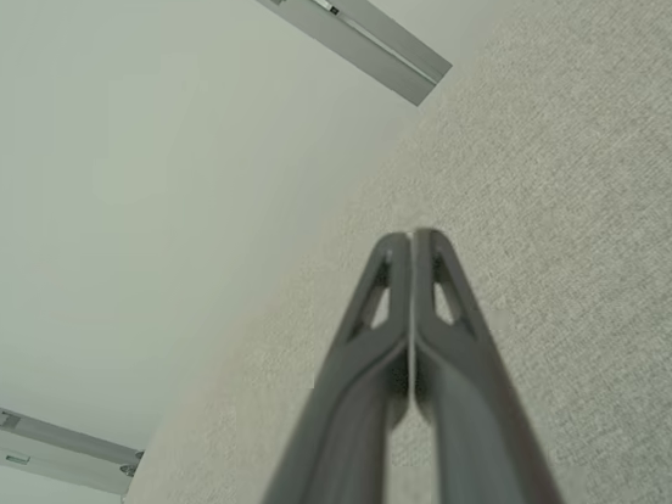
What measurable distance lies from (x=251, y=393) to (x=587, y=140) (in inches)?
12.33

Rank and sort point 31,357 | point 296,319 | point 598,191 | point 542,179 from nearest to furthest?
point 598,191
point 542,179
point 296,319
point 31,357

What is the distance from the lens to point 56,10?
2.349ft

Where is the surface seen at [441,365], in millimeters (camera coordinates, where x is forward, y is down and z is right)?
(77, 14, 13)

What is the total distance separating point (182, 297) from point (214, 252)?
0.383 feet

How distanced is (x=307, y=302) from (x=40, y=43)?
53.6cm

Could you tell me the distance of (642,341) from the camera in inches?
7.61

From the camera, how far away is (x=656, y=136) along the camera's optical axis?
220 mm

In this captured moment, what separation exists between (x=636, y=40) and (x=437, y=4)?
1.592 feet

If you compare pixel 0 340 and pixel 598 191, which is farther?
pixel 0 340

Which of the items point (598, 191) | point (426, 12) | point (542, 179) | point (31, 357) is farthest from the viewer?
point (31, 357)

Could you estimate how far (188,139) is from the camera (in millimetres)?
825

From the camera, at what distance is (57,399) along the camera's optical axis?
119.9 centimetres

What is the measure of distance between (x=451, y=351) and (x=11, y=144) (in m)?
0.899

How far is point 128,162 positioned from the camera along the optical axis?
85.2cm

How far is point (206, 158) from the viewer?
0.845 m

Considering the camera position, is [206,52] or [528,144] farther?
[206,52]

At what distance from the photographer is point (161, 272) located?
986mm

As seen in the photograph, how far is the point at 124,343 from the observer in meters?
1.097

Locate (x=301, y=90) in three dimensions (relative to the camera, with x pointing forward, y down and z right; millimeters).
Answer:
(772, -210, -45)

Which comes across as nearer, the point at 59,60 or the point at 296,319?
the point at 296,319

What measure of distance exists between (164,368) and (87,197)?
0.384 m

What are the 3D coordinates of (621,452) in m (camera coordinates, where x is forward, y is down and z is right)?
(0.187, 0.063, 0.089)
